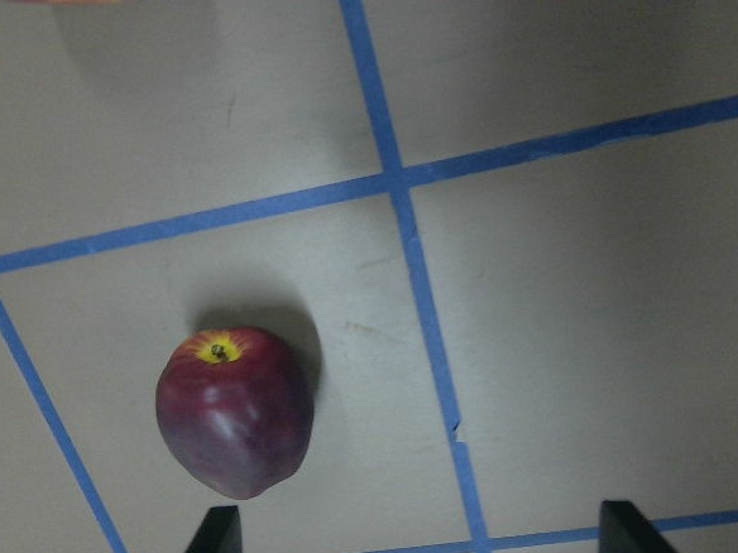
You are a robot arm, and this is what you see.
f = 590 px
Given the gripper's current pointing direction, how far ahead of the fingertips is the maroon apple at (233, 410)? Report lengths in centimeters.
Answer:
11.3
